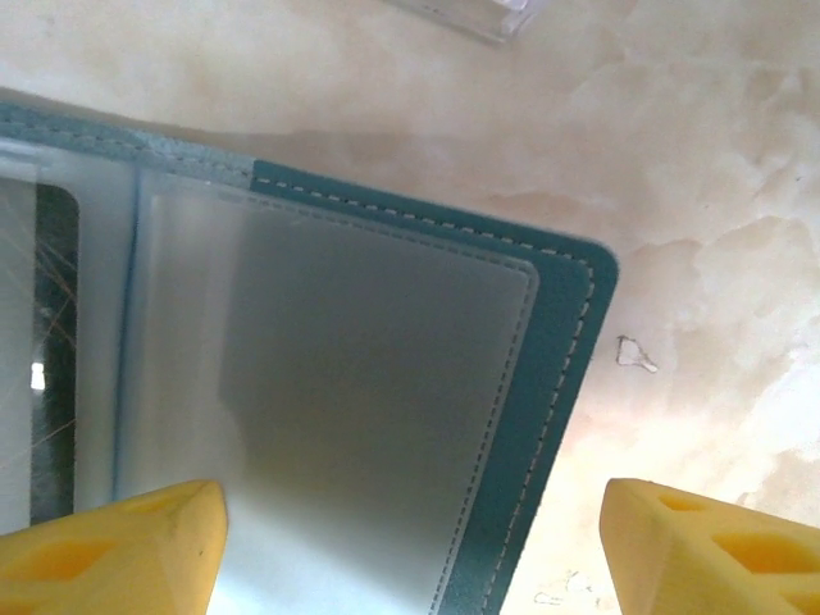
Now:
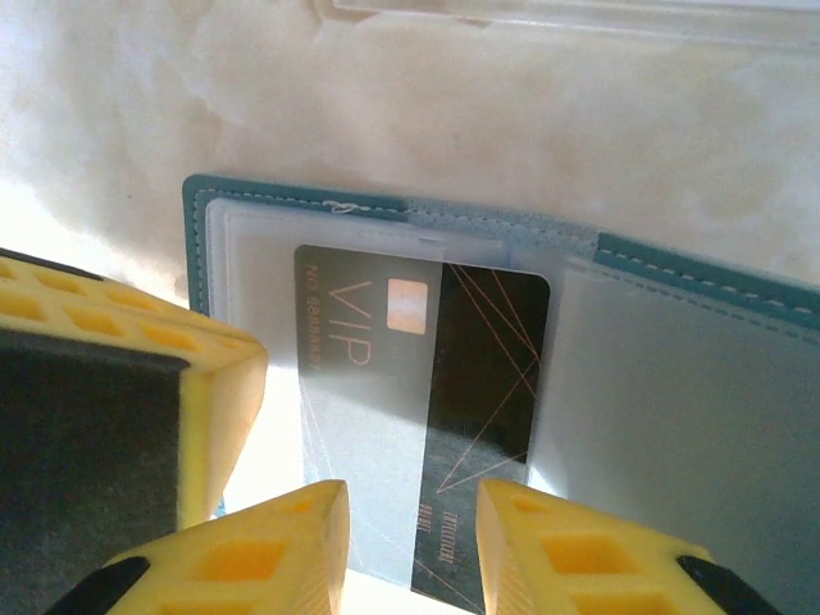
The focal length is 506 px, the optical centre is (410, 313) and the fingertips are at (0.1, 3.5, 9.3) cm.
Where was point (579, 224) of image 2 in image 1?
[226, 153]
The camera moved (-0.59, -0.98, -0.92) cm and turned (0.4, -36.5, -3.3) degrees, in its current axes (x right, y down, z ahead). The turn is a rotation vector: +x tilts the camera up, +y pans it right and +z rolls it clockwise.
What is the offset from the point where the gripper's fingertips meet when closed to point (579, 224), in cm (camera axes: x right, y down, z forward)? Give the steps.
Match in image 1: (226, 153)
Lens distortion: small
Corrected for the turn = (226, 153) rotated by (-0.4, 36.5, 3.3) degrees = (569, 159)
Shift in y = 159 - 224 = -65 px
Pixels from centre = 159 - 313 = -154 px
Depth = (focal length * move down - pixels from centre * move ahead) / shift = (506 * (-0.98) - (-154) * (-0.92)) / (-65) = (-495.88 - 141.68) / (-65) = -637.56 / (-65) = 9.8 cm
Right of the camera = (x - centre x) * depth / focal length = (579 - 410) * 9.8 / 506 = 3.3 cm
Down from the camera = (y - centre y) * depth / focal length = (224 - 313) * 9.8 / 506 = -1.7 cm
Offset = (right, down, depth) - fingertips = (3.3, -1.7, 9.8) - (0.1, 3.5, 9.3) = (3.2, -5.2, 0.5) cm
Is that point where the fingertips would close? no
